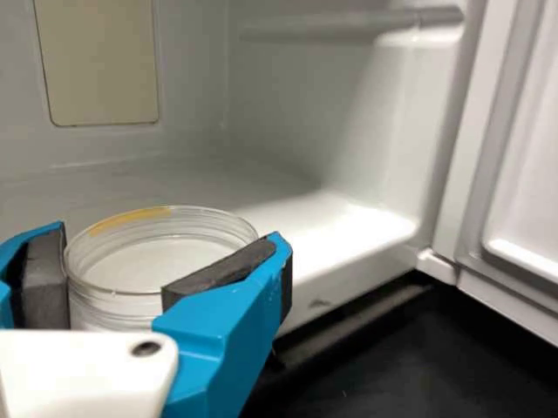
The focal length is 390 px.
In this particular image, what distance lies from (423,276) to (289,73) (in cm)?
21.3

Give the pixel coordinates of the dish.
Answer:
[165,266]

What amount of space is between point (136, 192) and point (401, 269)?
0.709 ft

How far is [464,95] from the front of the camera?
24.6cm

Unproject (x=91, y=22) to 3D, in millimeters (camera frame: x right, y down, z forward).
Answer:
(-164, -164, 351)

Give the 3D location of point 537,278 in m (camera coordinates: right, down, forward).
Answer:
(0.147, 0.041, 0.221)

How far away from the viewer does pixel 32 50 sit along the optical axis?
333mm

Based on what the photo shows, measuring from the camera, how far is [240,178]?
0.373 meters

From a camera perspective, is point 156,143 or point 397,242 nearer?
point 397,242

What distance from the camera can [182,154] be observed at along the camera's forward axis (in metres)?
0.438

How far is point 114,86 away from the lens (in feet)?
1.246

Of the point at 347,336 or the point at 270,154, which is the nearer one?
the point at 347,336

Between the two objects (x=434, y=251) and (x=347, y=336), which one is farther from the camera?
(x=434, y=251)

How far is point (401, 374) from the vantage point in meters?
0.243

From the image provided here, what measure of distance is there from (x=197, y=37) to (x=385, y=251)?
294 millimetres

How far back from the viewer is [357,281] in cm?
25.5

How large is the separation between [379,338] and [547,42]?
0.657 feet

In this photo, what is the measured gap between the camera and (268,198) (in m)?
0.326
